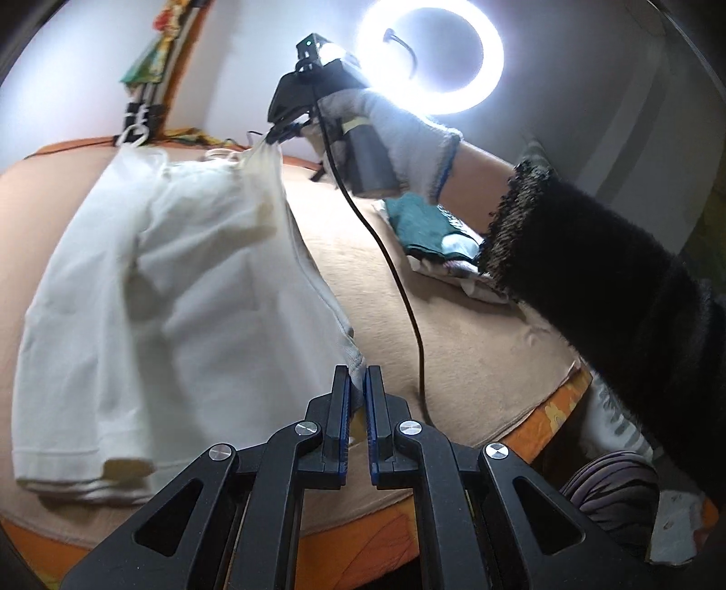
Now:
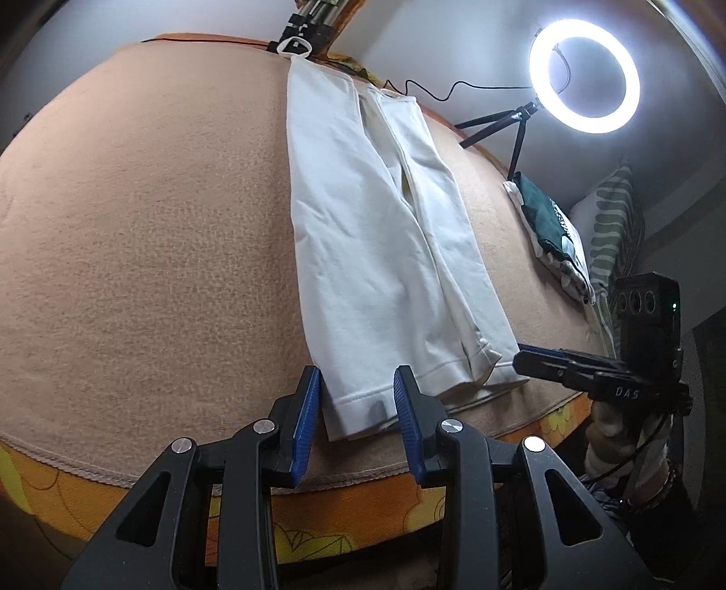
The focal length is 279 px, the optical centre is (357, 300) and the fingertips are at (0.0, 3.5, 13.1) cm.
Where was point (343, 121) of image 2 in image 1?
[127, 201]
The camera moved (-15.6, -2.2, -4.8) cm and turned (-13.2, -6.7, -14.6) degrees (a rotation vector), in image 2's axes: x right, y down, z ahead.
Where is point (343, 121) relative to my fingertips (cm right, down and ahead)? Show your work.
In image 1: (127, 201)
Lens distortion: too large to triangulate
Depth by eye ≈ 22.0 cm
Right of the camera ≈ -1.3 cm
Down from the camera ≈ -16.5 cm
From the fingertips = (right, down, depth) − fingertips = (-1.3, -16.5, 22.0) − (0.0, 3.5, 13.1) = (-1.3, -20.0, 8.9) cm
Between the fingers? no
